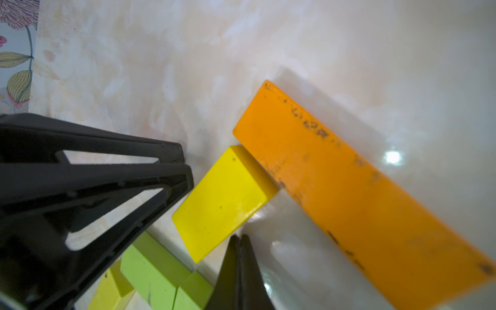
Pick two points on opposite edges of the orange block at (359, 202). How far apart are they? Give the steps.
Real span ≈ 2.7 cm
Edge pixels: (331, 238), (383, 174)
Span in pixels = √((383 − 331)² + (238 − 174)²) = 82 px
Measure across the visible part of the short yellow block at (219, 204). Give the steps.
Real span ≈ 2.8 cm
Edge pixels: (199, 182), (239, 226)
Span in pixels = √((239 − 199)² + (226 − 182)²) = 59 px
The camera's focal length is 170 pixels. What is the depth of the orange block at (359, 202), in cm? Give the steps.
Distance from the camera = focal length × real span ÷ span in pixels = 170 × 2.7 ÷ 82 = 5.6 cm
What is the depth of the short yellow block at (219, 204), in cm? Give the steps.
Distance from the camera = focal length × real span ÷ span in pixels = 170 × 2.8 ÷ 59 = 8.1 cm
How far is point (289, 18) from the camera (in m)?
0.084
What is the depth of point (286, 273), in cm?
8.7
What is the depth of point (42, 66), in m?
0.271
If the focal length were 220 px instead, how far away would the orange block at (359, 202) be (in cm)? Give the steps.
Distance from the camera = focal length × real span ÷ span in pixels = 220 × 2.7 ÷ 82 = 7.2 cm
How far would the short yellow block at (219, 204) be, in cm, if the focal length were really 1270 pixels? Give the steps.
Distance from the camera = focal length × real span ÷ span in pixels = 1270 × 2.8 ÷ 59 = 60.3 cm
